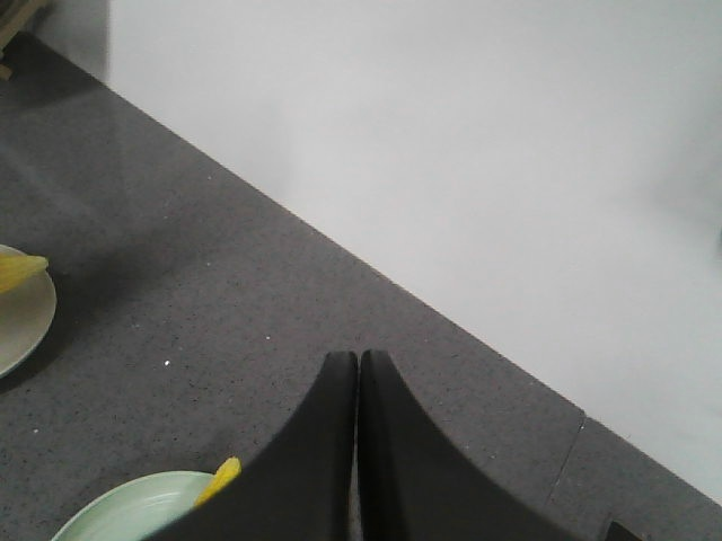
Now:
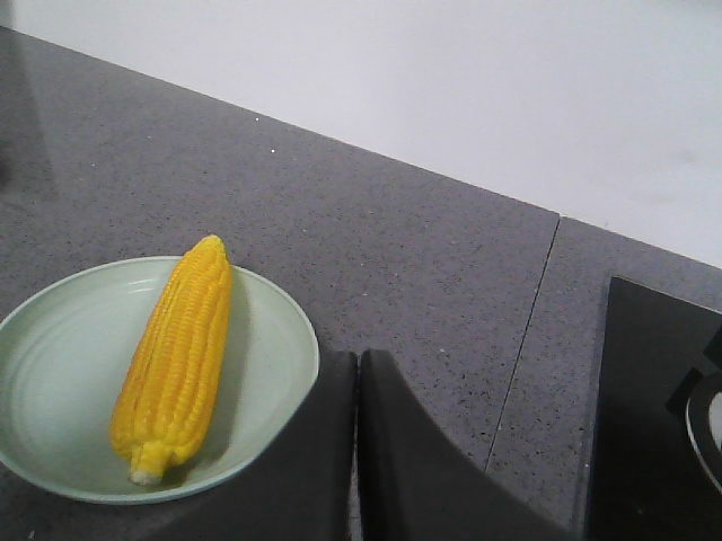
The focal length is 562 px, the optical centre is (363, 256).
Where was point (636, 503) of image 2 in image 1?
out of view
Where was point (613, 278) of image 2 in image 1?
[612, 523]
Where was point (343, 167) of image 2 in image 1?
[379, 321]
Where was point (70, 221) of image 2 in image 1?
[116, 390]
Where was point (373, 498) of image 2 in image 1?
on the gripper
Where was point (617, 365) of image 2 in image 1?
out of view
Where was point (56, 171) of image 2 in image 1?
[113, 314]
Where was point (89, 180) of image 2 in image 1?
[140, 329]
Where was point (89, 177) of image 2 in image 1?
[141, 324]
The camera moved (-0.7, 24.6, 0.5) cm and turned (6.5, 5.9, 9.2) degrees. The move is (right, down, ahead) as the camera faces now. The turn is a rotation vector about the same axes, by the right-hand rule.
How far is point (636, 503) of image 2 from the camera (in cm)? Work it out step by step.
Match in image 1: out of view, so can't triangulate
Depth by eye ~ 32.1 cm
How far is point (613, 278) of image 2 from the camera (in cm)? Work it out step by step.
Match in image 1: (612, 523)
Lens distortion: small
Corrected for the turn = (612, 523) rotated by (-6.5, -5.9, -9.2) degrees = (602, 551)
Shift in y = 551 - 278 = 273 px
Pixels from centre = 551 - 256 = 295 px
Depth = (focal length * move down - pixels from centre * move ahead) / shift = (562 * 24.6 - 295 * 0.5) / 273 = (13825.2 - 147.5) / 273 = 13677.7 / 273 = 50.1 cm
